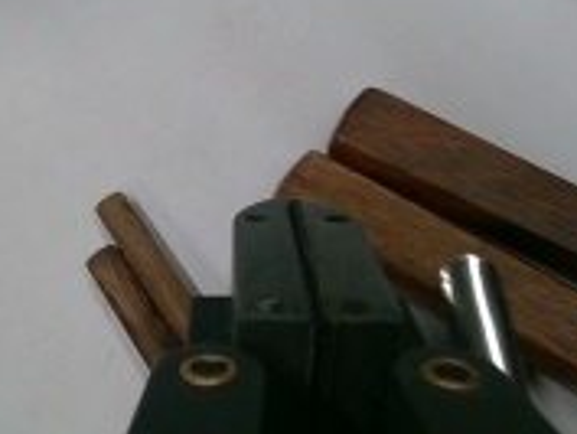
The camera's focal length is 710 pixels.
Need to know the nearer one: the point at (167, 376) or the point at (379, 220).
The point at (167, 376)
What's the distance from my viewpoint to the point at (575, 314)? Roughly is fine.
About 12 cm
Which is closest to the camera between the point at (415, 21) and the point at (383, 106)?
The point at (383, 106)
what depth is the point at (363, 341) at
Roughly is fine.
About 7 cm
Can you measure the point at (575, 314) to the point at (383, 106)? Roughly is fine.
About 5 cm
